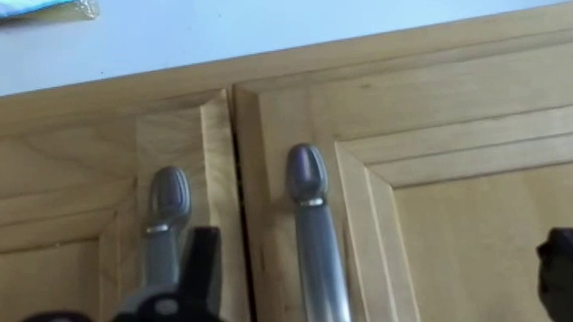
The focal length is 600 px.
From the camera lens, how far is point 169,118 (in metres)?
0.25

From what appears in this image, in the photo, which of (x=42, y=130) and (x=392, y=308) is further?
(x=42, y=130)

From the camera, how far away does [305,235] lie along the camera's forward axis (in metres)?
0.20

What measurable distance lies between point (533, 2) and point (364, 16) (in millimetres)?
179

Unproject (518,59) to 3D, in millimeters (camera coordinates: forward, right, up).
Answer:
(247, 94, 41)

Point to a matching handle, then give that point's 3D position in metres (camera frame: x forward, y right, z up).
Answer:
(163, 232), at (0.202, -0.042, -0.024)

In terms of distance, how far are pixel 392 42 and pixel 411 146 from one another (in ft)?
0.18

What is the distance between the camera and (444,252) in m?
0.22

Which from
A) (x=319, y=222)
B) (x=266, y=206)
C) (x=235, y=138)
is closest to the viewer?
(x=319, y=222)

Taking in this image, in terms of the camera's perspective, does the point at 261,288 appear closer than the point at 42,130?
Yes

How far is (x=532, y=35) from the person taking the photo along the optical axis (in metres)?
0.26

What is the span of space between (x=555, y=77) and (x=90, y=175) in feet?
0.62

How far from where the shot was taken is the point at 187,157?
0.779 feet

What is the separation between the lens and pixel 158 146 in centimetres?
24.1

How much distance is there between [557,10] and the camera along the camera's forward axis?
0.27 m

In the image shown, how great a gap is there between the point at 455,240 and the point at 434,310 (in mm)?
28

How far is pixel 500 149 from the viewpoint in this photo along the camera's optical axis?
0.770ft

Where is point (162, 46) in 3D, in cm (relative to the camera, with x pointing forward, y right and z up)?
(67.6, -13.9, 12.8)
